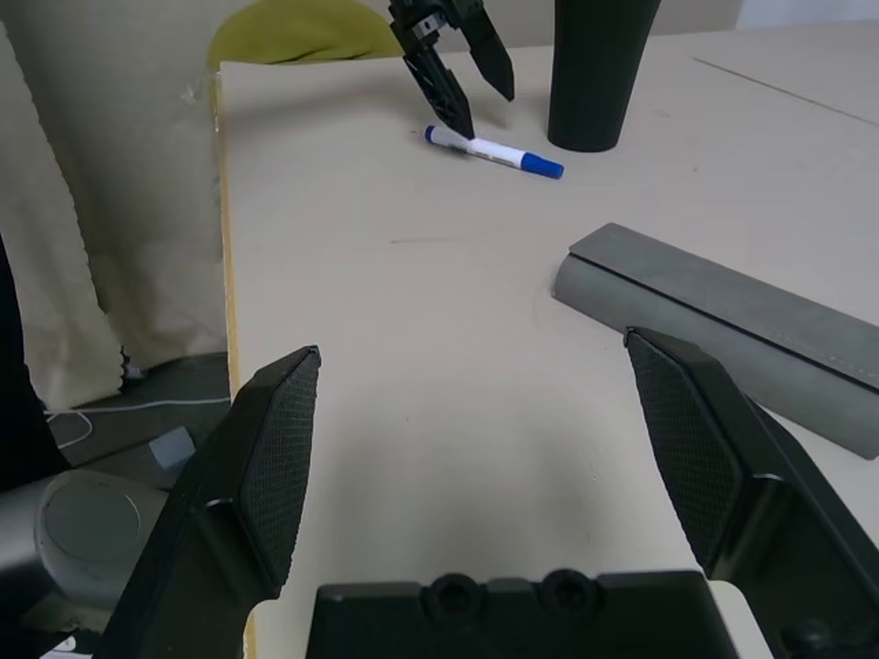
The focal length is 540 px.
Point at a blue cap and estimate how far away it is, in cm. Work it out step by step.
Location: (532, 164)
Endpoints: (523, 160), (562, 173)
Size in pixels = √((562 − 523)² + (173 − 160)²) = 41 px
Real size ≈ 3.1 cm
Depth = focal length × real size ÷ size in pixels = 540 × 3.1 ÷ 41 = 40.8 cm
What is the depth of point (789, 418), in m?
0.235
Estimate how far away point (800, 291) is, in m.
0.306
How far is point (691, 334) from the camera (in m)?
0.241
